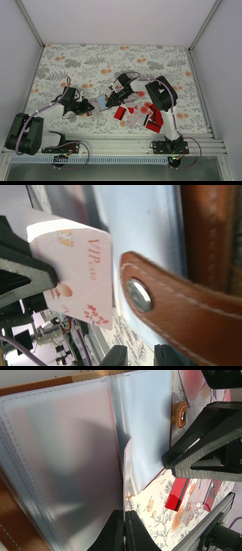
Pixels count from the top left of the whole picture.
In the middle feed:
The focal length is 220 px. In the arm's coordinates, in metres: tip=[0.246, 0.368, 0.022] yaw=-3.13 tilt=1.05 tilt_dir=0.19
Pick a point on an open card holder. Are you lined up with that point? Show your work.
Open card holder: at (201, 201)
Where the gripper would land if it went straight down: (171, 342)
Offset right in the image ≈ 0.013 m
Offset up in the image ≈ 0.067 m
Image right, in the arm's axes = (cos(yaw), sin(yaw)) = (cos(-3.13), sin(-3.13)) = (-1.000, -0.012)
Image up, in the arm's axes = (-sin(yaw), cos(yaw)) = (0.012, -1.000)
Move = offset right × image right + offset up × image up = 0.013 × (-1.000, -0.012) + 0.067 × (0.012, -1.000) = (-0.012, -0.067) m
Goal = tip + move = (0.246, 0.368) + (-0.012, -0.067) = (0.234, 0.301) m
Distance to move = √((-0.012)² + (-0.067)²) = 0.068 m
Lined up (within 0.02 m)? 0.068 ≥ 0.02, so no
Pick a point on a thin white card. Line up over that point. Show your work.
Thin white card: at (81, 279)
Where the gripper would land if it went straight down: (171, 342)
Offset right in the image ≈ -0.065 m
Offset up in the image ≈ 0.004 m
Image right, in the arm's axes = (cos(yaw), sin(yaw)) = (cos(-3.13), sin(-3.13)) = (-1.000, -0.012)
Image up, in the arm's axes = (-sin(yaw), cos(yaw)) = (0.012, -1.000)
Move = offset right × image right + offset up × image up = -0.065 × (-1.000, -0.012) + 0.004 × (0.012, -1.000) = (0.065, -0.003) m
Goal = tip + move = (0.246, 0.368) + (0.065, -0.003) = (0.311, 0.365) m
Distance to move = √(0.065² + (-0.003)²) = 0.065 m
Lined up before the move (within 0.02 m)? 0.065 ≥ 0.02, so no
